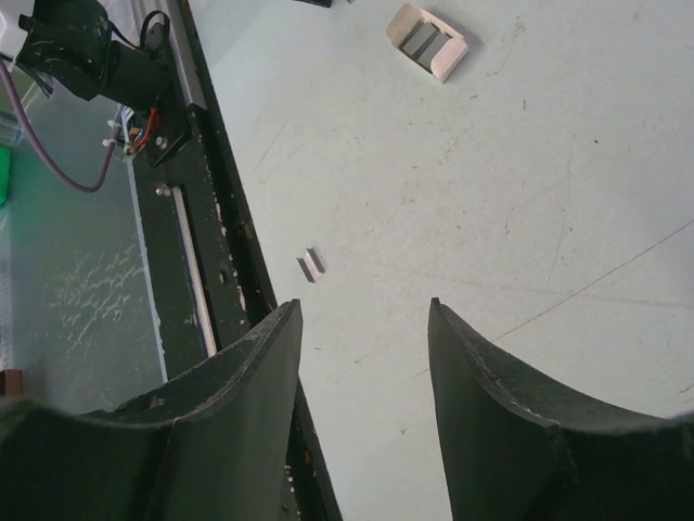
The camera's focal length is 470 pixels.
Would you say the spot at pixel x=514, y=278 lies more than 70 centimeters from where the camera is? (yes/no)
No.
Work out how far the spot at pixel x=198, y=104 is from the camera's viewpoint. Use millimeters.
527 millimeters.
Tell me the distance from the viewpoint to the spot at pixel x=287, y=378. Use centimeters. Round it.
12 centimeters.
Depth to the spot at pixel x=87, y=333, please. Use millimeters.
572 millimeters.
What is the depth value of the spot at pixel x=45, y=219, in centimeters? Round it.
71 centimeters.
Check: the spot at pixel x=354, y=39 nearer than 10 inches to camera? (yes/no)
No.
